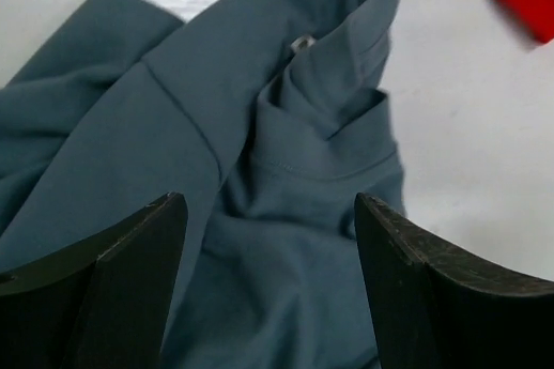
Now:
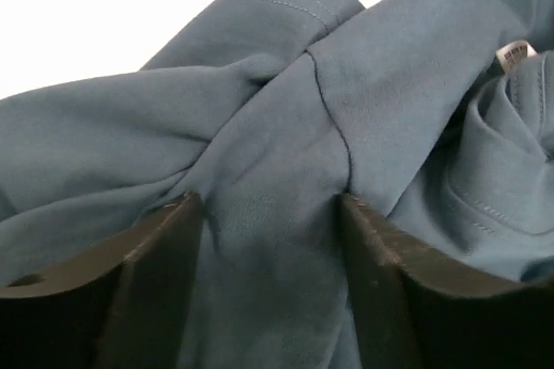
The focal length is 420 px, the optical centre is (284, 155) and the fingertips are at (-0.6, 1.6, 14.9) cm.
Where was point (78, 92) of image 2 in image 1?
out of view
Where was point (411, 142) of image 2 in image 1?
[233, 120]
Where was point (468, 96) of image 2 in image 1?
[268, 81]
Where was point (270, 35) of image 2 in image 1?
[105, 51]
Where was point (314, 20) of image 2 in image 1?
[140, 36]
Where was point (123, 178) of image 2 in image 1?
out of view
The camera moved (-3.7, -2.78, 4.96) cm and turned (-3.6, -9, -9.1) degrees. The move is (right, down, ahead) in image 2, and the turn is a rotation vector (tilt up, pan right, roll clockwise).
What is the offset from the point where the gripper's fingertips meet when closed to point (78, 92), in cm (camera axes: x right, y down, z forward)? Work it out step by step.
Same point in image 1: out of view, so can't triangulate
Depth by eye ≈ 13.5 cm
Right of the camera = (x - centre x) · depth / focal length = (78 - 284) · 13.5 / 420 = -6.6 cm
Down from the camera = (y - centre y) · depth / focal length = (92 - 155) · 13.5 / 420 = -2.0 cm
Offset = (right, down, depth) - fingertips = (-6.6, -2.0, 13.5) - (-0.6, 1.6, 14.9) = (-6.0, -3.6, -1.4) cm
Would closing now pinch that exact spot? no
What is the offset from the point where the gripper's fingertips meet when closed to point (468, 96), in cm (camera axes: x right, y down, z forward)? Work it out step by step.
Same point in image 1: (268, 81)
Lens distortion: small
Corrected for the turn = (268, 81) rotated by (3.6, 9, 9.1) degrees = (349, 56)
Shift in x = 349 - 468 = -119 px
Pixels from centre = 349 - 284 = 65 px
Depth = (focal length · move right - pixels from centre · move ahead) / shift = (420 · (-3.7) - 65 · 4.96) / (-119) = (-1554 - 322.4) / (-119) = -1876.4 / (-119) = 15.8 cm
Right of the camera = (x - centre x) · depth / focal length = (468 - 284) · 15.8 / 420 = 6.9 cm
Down from the camera = (y - centre y) · depth / focal length = (96 - 155) · 15.8 / 420 = -2.2 cm
Offset = (right, down, depth) - fingertips = (6.9, -2.2, 15.8) - (-0.6, 1.6, 14.9) = (7.5, -3.8, 0.9) cm
Would closing now pinch that exact spot? no
